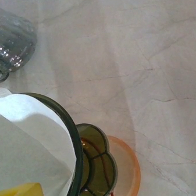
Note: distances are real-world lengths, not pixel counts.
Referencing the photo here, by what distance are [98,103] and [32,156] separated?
0.523 feet

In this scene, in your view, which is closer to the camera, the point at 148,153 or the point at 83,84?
the point at 148,153

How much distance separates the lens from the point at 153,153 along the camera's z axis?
28.2 centimetres

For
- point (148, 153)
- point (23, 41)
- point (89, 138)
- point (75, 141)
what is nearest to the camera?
point (75, 141)

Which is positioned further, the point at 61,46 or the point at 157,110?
the point at 61,46

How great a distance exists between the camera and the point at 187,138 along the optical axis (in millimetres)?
271

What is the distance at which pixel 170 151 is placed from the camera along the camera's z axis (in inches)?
10.79

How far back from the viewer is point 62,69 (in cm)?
38.5

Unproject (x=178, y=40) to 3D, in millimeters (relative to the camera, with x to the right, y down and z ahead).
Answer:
(116, -83, 320)

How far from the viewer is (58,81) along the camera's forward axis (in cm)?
38.0

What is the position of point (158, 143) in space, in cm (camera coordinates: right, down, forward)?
(7.7, 5.9, 28.3)

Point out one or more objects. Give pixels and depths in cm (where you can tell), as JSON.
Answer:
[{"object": "bench", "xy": [192, 84], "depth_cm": 29.1}, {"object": "dark green glass dripper", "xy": [95, 171]}]

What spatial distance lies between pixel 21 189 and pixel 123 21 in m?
0.332

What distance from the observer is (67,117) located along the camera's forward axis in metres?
0.149

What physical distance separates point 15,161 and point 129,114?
0.168 metres

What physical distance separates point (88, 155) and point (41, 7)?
1.120 ft

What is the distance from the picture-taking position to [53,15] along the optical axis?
43.6cm

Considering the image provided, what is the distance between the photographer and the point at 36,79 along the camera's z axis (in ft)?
1.312
